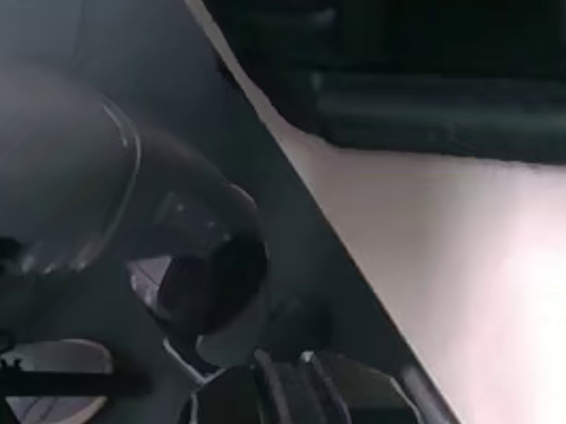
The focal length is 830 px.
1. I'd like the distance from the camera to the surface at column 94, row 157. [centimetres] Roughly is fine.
Approximately 40 centimetres.
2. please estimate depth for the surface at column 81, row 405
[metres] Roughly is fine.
Approximately 0.88 metres.
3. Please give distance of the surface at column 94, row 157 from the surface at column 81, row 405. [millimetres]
Approximately 552 millimetres.
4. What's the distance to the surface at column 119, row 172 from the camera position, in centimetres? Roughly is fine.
Approximately 42 centimetres.
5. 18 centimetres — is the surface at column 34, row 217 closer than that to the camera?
No.
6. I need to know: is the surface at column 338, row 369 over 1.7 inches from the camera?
Yes.
